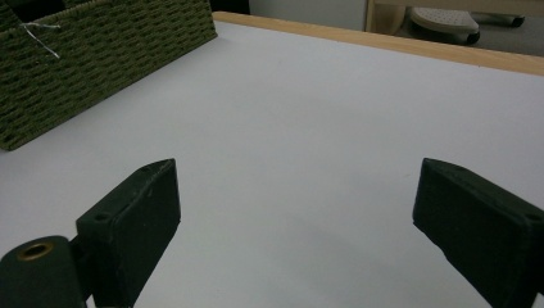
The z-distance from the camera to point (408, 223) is 21.5 centimetres.
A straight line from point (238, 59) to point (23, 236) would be 35.0 centimetres long.
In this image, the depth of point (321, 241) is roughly 21.5 centimetres.
